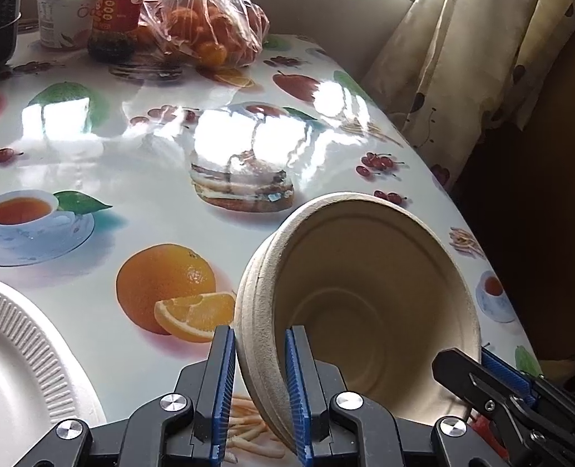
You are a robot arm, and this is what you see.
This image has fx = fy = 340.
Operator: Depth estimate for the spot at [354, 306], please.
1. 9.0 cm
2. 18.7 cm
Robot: 2. 18.7 cm
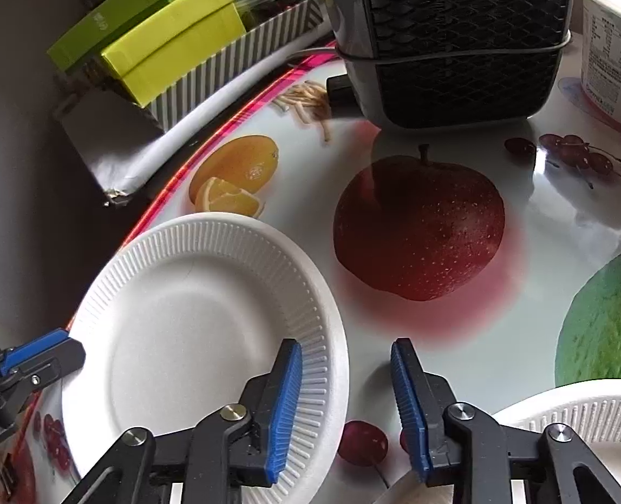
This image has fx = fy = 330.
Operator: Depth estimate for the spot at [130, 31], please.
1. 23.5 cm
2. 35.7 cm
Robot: 1. 23.5 cm
